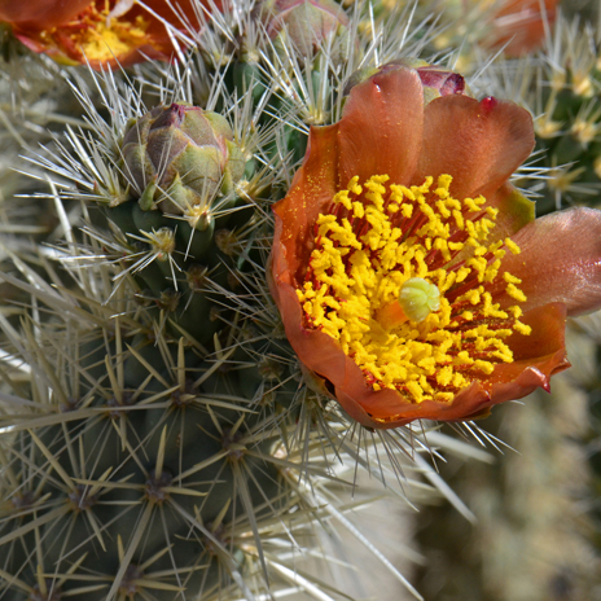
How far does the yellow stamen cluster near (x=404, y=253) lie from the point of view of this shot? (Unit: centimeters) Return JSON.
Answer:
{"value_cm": 17.2}
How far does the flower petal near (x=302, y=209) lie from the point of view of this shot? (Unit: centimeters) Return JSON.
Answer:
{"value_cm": 15.9}
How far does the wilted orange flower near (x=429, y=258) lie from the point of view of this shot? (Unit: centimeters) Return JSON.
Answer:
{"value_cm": 17.5}
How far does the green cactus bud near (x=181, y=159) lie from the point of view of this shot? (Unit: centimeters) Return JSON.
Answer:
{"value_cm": 15.8}
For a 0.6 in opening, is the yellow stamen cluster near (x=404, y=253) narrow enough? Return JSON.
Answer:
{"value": false}
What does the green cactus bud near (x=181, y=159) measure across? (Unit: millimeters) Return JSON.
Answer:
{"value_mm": 15}
